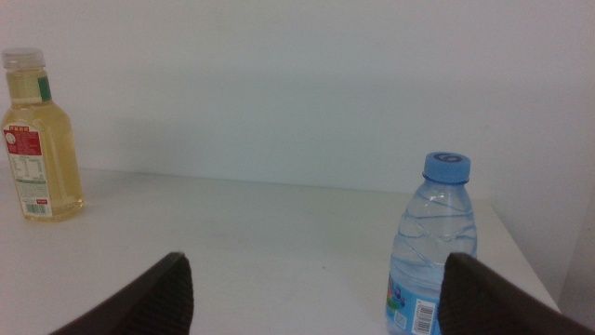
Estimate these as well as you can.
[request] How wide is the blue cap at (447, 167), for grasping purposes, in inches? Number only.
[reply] 1.2
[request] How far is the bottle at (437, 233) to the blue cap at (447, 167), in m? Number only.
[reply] 0.049
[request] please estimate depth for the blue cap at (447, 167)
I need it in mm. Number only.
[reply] 302
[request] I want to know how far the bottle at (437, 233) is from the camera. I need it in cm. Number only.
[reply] 31.1
